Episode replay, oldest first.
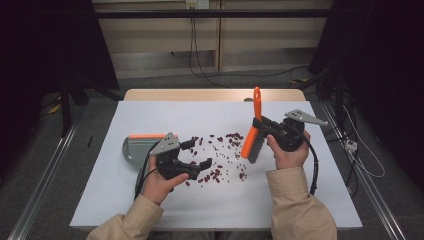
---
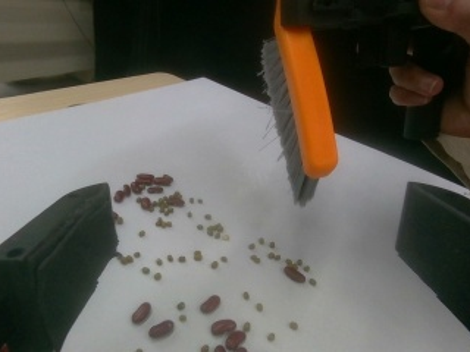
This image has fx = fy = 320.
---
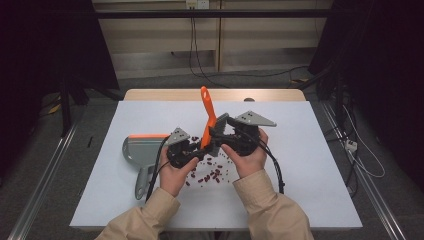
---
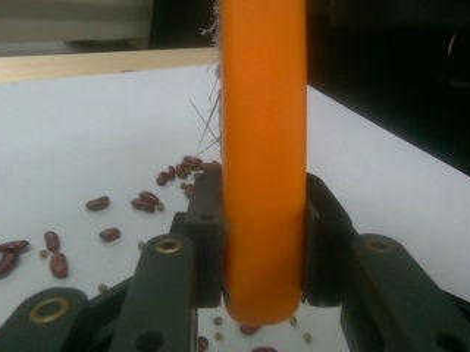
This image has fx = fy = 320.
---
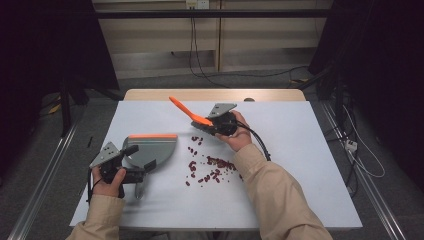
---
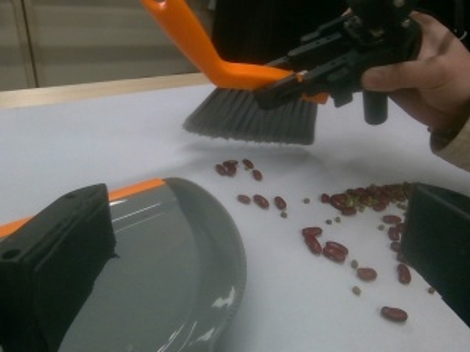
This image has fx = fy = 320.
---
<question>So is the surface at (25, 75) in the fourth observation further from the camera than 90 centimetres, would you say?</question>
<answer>no</answer>
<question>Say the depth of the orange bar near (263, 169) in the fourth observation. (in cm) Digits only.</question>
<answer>8.1</answer>
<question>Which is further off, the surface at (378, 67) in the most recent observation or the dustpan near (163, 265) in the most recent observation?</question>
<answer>surface at (378, 67) in the most recent observation</answer>
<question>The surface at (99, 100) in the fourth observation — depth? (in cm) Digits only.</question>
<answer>32.0</answer>
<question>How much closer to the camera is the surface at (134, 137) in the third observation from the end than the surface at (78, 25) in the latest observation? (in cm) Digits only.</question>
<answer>101.9</answer>
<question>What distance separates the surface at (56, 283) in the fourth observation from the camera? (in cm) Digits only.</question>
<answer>16.9</answer>
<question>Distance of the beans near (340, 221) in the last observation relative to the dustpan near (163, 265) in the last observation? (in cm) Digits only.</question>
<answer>15.0</answer>
